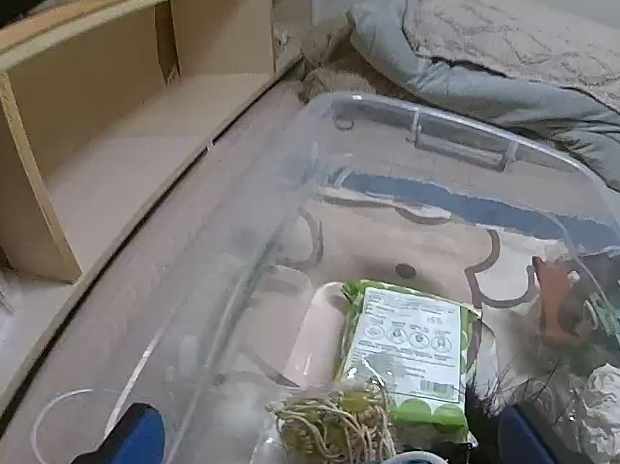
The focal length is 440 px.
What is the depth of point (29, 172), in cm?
32.9
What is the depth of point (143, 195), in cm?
55.9
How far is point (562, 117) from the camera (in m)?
0.68
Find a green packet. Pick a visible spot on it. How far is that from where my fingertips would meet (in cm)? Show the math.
Where the fingertips would meet: pixel (326, 402), depth ≈ 13.1 cm
Green packet: pixel (408, 338), depth ≈ 35.7 cm
Ahead = object depth − fingertip depth = 35.7 − 13.1 = 22.6 cm
Right of the fingertips ≈ 6.7 cm
Down from the fingertips ≈ 0.7 cm
Distance = √(ahead² + right² + down²) = √(22.6² + 6.7² + 0.7²) = 23.6 cm
